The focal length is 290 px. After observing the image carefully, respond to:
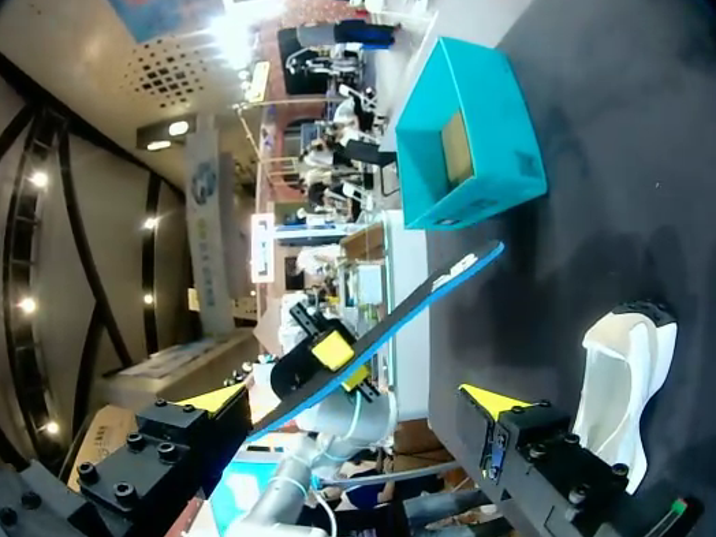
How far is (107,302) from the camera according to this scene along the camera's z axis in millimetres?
3982

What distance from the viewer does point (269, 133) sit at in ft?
19.543

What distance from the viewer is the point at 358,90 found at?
5.171 meters

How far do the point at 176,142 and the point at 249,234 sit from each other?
2.915 meters

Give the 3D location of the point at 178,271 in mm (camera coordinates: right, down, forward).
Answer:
(-4492, 10, 6209)

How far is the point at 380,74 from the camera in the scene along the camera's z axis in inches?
157.04

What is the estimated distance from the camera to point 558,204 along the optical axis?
350 mm

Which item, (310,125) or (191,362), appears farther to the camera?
(310,125)

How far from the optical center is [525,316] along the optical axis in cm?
44.3

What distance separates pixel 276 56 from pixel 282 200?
3.407 metres

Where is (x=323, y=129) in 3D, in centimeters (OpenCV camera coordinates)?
(-75.6, -310.0, 582.8)

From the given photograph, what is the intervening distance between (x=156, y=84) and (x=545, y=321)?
278.04 inches

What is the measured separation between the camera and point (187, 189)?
569.1 centimetres

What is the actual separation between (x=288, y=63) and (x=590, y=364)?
267.21 inches

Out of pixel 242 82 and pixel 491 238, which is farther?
pixel 242 82

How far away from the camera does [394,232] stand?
142.3cm

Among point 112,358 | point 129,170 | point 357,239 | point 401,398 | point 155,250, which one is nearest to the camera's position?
point 401,398

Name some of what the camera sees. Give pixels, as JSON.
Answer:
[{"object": "shoe", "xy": [621, 375]}, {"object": "insole", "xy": [375, 339]}]
